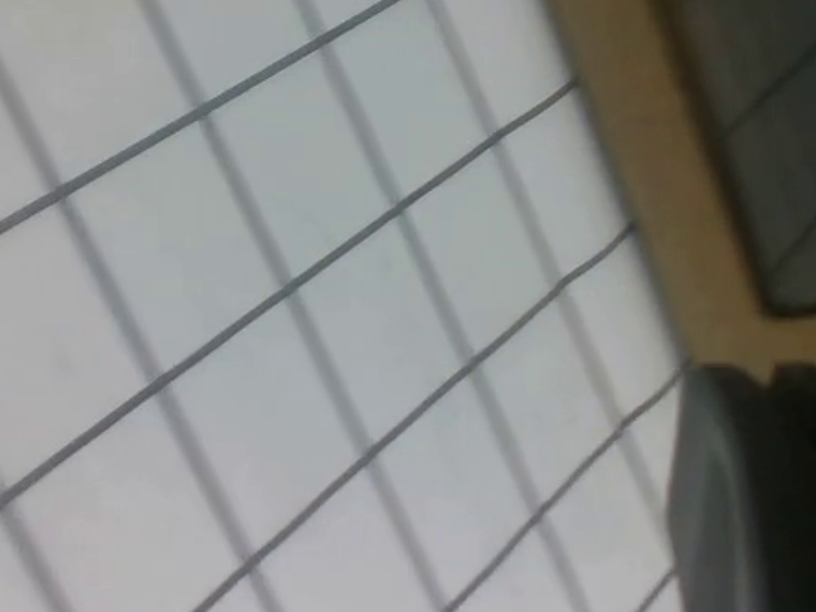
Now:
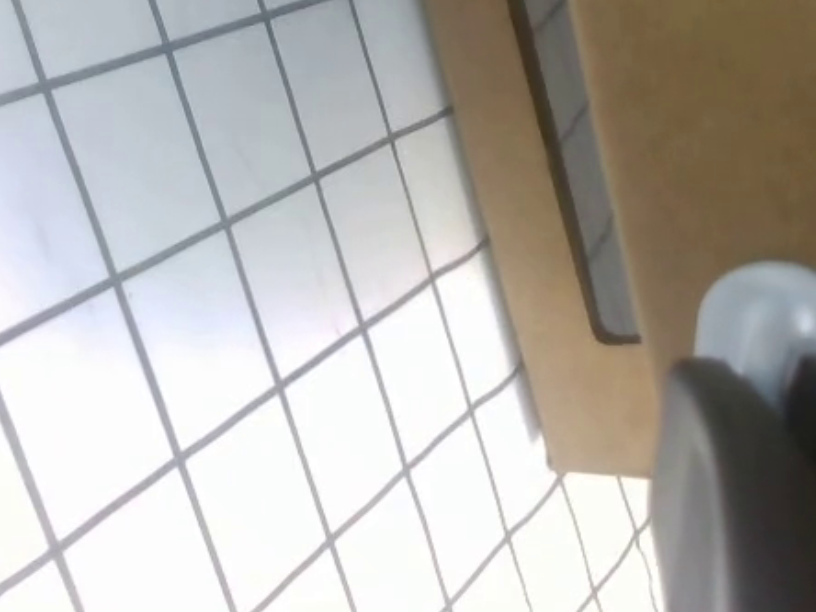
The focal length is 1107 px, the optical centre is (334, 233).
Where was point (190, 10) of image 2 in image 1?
[216, 69]
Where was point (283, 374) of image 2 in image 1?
[380, 438]
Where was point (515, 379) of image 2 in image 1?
[682, 380]
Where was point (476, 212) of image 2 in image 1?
[609, 201]
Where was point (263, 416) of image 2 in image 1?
[360, 489]
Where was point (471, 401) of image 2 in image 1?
[620, 421]
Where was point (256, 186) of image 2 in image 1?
[321, 242]
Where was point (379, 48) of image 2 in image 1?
[459, 47]
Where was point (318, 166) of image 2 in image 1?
[396, 200]
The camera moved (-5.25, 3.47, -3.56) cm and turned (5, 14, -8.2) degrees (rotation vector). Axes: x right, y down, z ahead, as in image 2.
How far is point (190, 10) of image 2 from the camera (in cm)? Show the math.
In image 1: (216, 69)
Lens distortion: small
With the camera's turn undone = (216, 69) rotated by (-5, -14, 8.2) degrees = (-48, 125)
Parallax in x = -48 - 190 = -238 px
Pixels from centre = -48 - 334 = -382 px
Depth = (focal length * move right - pixels from centre * move ahead) / parallax = (1107 * (-5.25) - (-382) * (-3.56)) / (-238) = (-5811.75 - 1359.92) / (-238) = -7171.67 / (-238) = 30.1 cm
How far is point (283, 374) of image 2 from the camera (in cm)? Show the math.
In image 1: (380, 438)
Lens distortion: small
With the camera's turn undone = (380, 438) rotated by (-5, -14, 8.2) degrees = (67, 531)
Parallax in x = 67 - 283 = -216 px
Pixels from centre = 67 - 334 = -267 px
Depth = (focal length * move right - pixels from centre * move ahead) / parallax = (1107 * (-5.25) - (-267) * (-3.56)) / (-216) = (-5811.75 - 950.52) / (-216) = -6762.27 / (-216) = 31.3 cm
